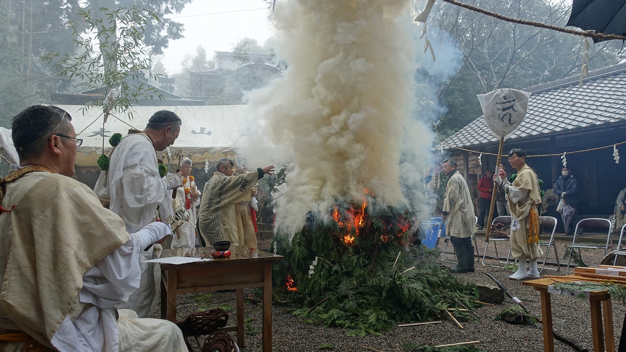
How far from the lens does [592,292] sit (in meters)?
2.48

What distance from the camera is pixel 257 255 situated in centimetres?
335

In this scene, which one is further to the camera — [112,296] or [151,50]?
[151,50]

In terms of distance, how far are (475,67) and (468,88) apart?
5.32 ft

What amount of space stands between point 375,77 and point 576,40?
21.1m

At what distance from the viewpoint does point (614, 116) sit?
10336 millimetres

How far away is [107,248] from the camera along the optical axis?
183 centimetres

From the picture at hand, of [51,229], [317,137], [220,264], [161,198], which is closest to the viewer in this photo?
[51,229]

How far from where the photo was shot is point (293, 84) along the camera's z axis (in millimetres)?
6934

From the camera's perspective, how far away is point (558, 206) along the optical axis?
1178 centimetres

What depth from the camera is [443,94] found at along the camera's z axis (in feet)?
56.0

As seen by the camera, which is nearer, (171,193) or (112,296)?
(112,296)

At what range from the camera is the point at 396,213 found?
5.79 metres

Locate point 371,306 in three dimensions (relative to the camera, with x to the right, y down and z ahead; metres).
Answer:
(0.69, 1.54, 4.79)

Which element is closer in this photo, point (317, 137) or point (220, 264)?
point (220, 264)

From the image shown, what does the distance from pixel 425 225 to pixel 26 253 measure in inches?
310

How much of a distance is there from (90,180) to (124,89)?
596 cm

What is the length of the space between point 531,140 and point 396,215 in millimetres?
8995

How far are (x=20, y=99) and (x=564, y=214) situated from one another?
2249 cm

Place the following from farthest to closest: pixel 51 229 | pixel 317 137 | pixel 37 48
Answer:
pixel 37 48 → pixel 317 137 → pixel 51 229

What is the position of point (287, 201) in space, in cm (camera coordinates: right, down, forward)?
(-38, 39, 620)

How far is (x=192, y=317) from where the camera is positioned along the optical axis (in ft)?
11.7

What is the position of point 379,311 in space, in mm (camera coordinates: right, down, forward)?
(760, 1550, 4676)
